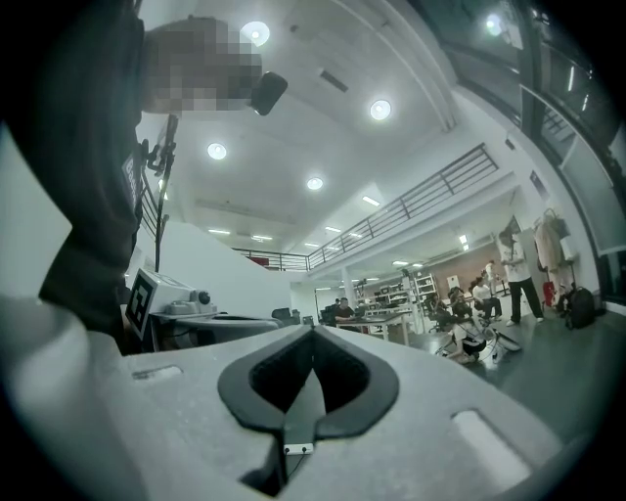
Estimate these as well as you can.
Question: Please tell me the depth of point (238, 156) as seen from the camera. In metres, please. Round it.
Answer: 3.78 metres.

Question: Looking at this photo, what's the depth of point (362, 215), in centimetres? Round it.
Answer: That's 734 centimetres.

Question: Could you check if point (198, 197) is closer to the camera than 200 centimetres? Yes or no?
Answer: no

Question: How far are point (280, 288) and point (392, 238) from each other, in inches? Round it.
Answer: Looks like 141 inches.

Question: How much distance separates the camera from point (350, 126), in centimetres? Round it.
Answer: Roughly 332 centimetres.

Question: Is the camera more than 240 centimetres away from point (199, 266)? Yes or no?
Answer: yes

